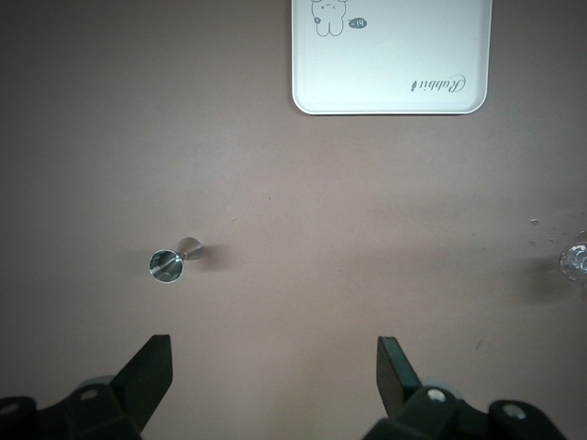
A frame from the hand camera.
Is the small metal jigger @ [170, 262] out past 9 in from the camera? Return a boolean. True
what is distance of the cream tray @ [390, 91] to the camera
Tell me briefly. 22.2 in from the camera.
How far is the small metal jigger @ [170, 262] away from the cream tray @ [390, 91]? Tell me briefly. roughly 16.7 in
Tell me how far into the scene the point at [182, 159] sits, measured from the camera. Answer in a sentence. I'd estimate 22.9 in.
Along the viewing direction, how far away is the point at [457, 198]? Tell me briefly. 23.2 in, roughly.
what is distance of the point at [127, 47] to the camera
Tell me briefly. Maybe 22.0 in.
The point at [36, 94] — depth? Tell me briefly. Roughly 22.3 in.
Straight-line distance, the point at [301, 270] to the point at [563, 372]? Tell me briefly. Just about 20.0 in.
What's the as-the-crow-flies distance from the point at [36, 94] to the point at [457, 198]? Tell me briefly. Estimated: 27.9 in.
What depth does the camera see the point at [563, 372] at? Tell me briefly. Depth: 24.9 in.
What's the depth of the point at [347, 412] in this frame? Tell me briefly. Maybe 25.3 in.
